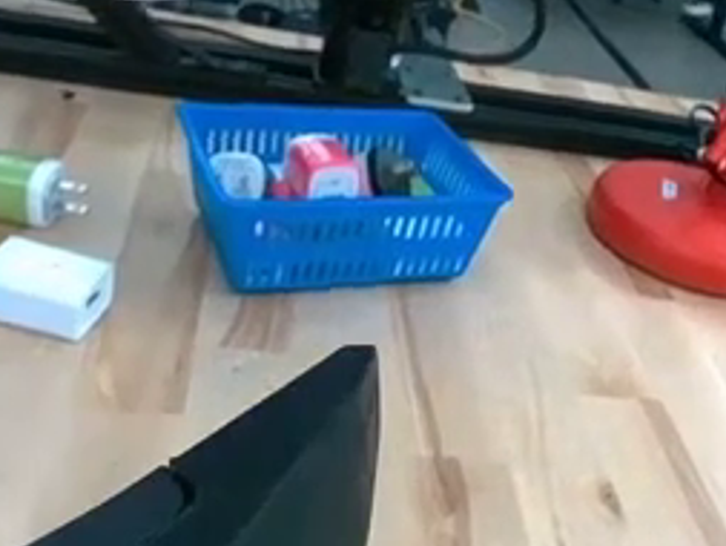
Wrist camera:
Give the depth of the spot at (78,311) relative to the camera. Answer in cm. -> ~41 cm.
Check: the spot at (231,489) nearer than 4 cm to camera? -> No.
Verify: the spot at (53,492) has smaller depth from the camera than the spot at (678,237). -> Yes.
Please report the distance between the lens and the spot at (687,435). Answer in cm. -> ~42 cm.
I want to know how far the spot at (698,533) is from the camera. Answer in cm. -> ~37 cm.
Check whether the distance from the camera to the spot at (38,432) exceeds 90 cm. -> No.
Measure how far the spot at (38,432) and the spot at (231,489) are from each other. Answer in cm. -> ~32 cm.
